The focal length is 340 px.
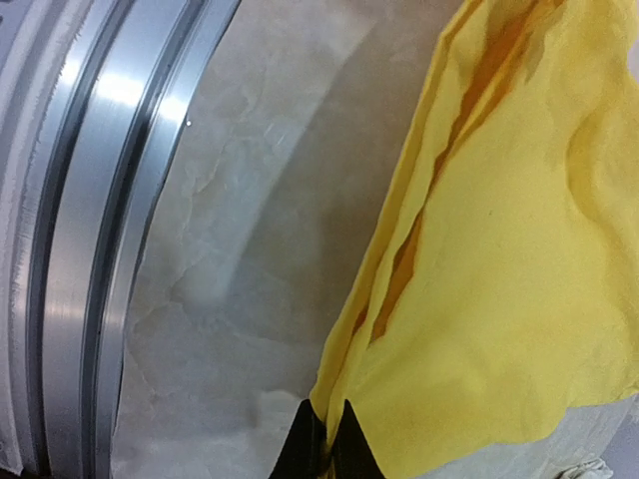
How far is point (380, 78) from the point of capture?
0.131 metres

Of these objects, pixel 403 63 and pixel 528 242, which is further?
pixel 528 242

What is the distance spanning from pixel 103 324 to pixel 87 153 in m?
0.070

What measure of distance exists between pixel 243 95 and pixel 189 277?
0.074 m

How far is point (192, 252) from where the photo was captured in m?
0.126

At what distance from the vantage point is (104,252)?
115 mm

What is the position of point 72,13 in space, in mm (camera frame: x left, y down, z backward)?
(99, -89, -89)

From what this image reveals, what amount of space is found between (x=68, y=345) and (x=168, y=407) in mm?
54

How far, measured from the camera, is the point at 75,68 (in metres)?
0.096

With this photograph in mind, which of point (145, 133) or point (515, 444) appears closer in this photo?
point (145, 133)

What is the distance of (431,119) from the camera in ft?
0.454

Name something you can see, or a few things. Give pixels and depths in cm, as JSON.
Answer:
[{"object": "metal rail", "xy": [90, 250], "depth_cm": 11.3}]

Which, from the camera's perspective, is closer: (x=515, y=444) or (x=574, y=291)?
(x=574, y=291)

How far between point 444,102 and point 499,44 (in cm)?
5.2

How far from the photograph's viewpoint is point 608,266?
19.2 cm

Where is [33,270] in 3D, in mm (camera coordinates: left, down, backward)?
(120, 14, -106)

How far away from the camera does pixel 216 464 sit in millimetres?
150

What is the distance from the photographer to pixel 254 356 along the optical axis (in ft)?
0.467
